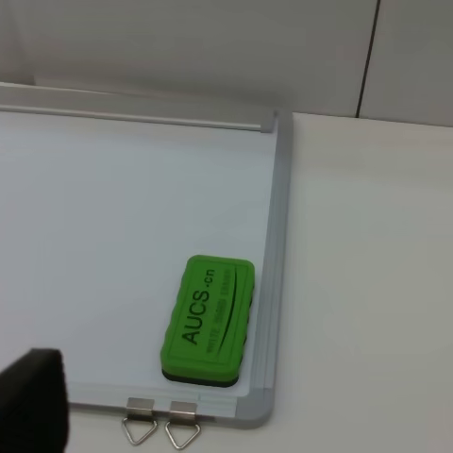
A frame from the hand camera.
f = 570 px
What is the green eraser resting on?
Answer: The green eraser is resting on the whiteboard, near its corner.
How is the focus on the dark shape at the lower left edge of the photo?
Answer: The dark shape is blurry and out of focus.
How wide does the hand have to open to take the eraser seen at (209, 319) in cm?
Answer: 6.0
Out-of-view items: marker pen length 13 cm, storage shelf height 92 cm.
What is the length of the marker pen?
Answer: 13 cm
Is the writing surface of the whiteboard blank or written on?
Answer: Blank
